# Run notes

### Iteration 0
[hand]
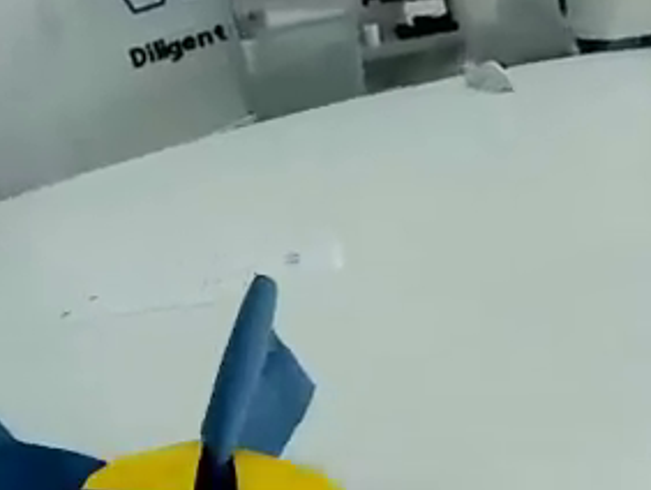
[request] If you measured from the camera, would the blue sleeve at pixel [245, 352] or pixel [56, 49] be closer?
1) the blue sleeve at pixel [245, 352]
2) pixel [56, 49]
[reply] 1)

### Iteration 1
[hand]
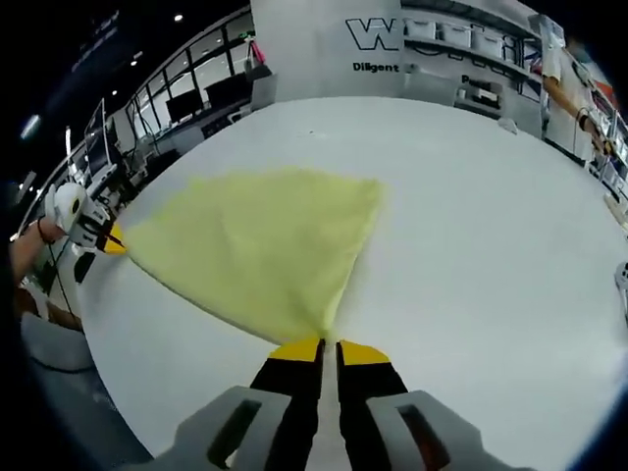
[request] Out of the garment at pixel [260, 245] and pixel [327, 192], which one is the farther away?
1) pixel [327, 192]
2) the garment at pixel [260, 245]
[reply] 1)
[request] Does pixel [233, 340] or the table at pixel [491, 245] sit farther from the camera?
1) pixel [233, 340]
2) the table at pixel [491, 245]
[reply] 2)
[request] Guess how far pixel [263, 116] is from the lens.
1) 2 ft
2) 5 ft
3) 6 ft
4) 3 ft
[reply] 1)
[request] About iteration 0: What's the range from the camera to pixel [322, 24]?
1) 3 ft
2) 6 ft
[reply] 2)
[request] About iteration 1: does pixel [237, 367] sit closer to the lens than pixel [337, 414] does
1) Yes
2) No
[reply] 2)
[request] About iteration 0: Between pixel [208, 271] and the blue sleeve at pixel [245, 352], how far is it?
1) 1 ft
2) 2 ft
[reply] 1)
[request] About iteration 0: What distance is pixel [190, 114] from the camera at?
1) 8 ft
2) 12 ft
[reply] 1)
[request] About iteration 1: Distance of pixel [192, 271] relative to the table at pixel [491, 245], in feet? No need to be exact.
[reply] 1 ft.
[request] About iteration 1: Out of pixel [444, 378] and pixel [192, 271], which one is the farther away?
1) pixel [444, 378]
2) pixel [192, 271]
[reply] 2)
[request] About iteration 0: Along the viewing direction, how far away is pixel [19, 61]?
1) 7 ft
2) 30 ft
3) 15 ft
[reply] 1)
